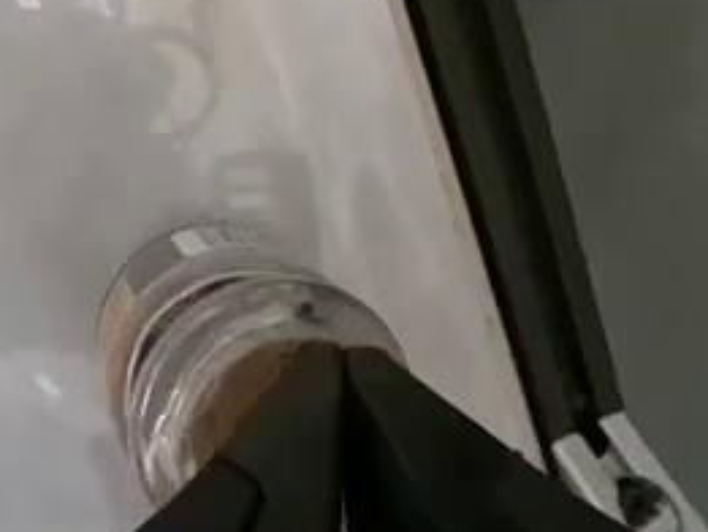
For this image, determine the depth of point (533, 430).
about 19.7 centimeters
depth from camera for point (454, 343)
about 18.5 centimeters
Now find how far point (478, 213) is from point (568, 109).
about 50.0 centimeters
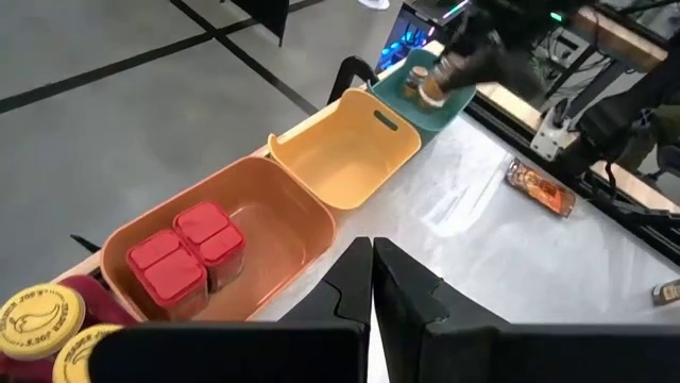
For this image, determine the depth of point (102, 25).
about 181.1 centimeters
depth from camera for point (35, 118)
about 140.8 centimeters
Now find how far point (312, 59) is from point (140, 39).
about 94.7 centimeters
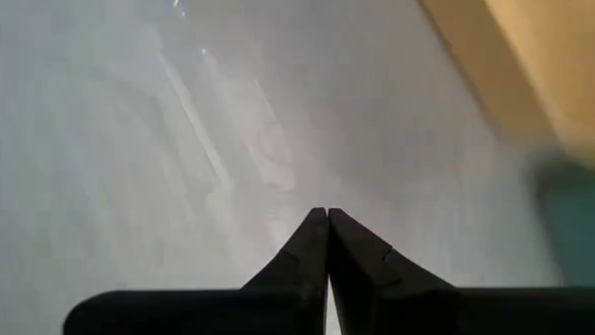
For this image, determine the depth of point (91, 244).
about 26.3 centimeters
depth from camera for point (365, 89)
about 25.4 centimeters
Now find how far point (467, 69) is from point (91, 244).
about 32.3 centimeters
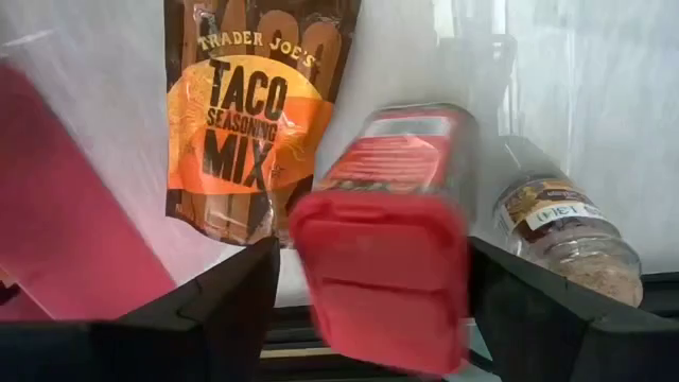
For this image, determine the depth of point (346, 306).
about 10.1 centimeters
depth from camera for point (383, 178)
about 9.5 centimeters
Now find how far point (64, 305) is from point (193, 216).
about 7.0 centimeters
